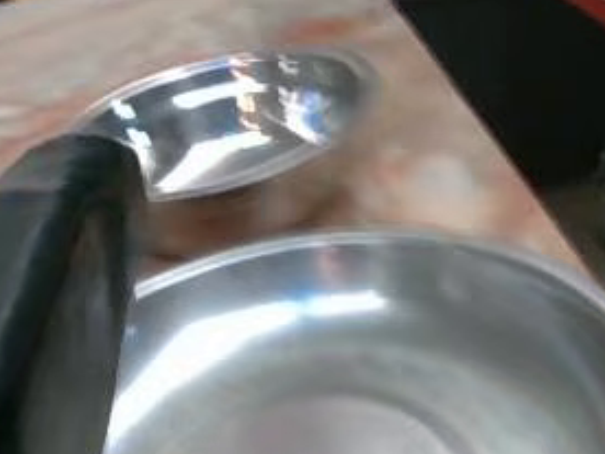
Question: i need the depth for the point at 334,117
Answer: The camera is 36.8 centimetres from the point at 334,117.

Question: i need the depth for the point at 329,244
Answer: The camera is 28.1 centimetres from the point at 329,244.

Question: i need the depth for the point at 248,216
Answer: The camera is 32.9 centimetres from the point at 248,216.

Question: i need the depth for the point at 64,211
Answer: The camera is 7.3 centimetres from the point at 64,211.

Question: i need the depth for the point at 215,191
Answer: The camera is 31.9 centimetres from the point at 215,191.

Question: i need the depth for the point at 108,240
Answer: The camera is 8.0 centimetres from the point at 108,240.

